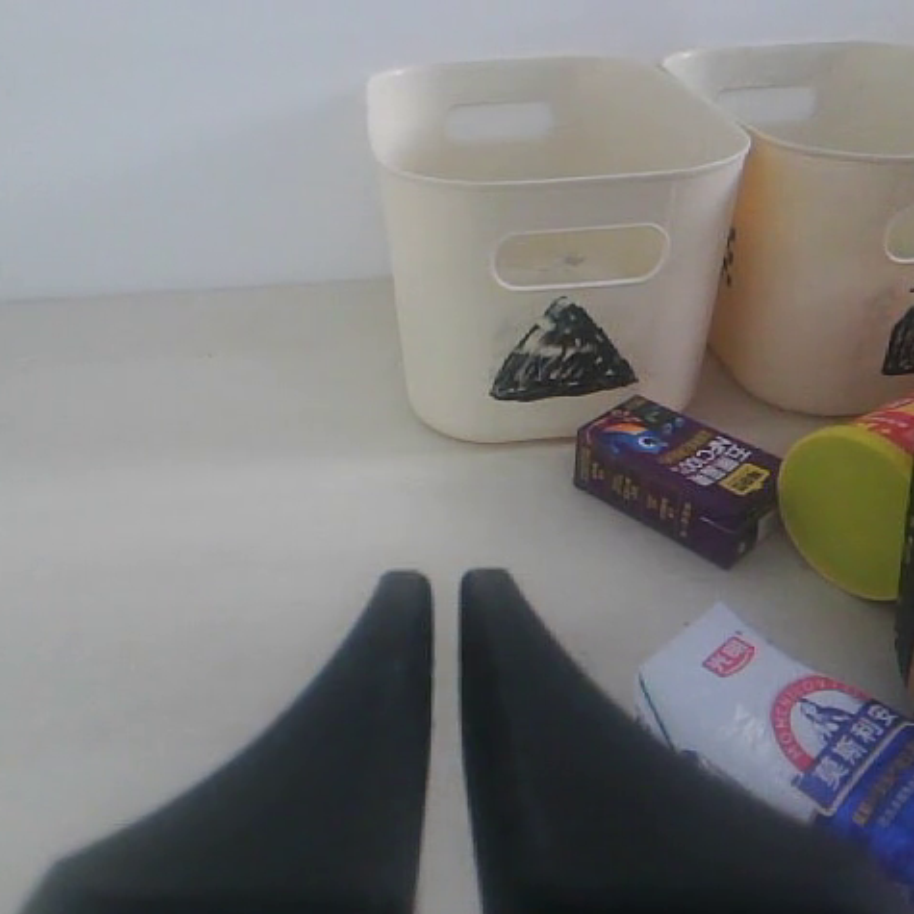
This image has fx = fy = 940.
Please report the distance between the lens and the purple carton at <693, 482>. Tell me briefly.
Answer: Close to 398 millimetres.
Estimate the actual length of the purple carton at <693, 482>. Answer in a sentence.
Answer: It's about 94 millimetres long.
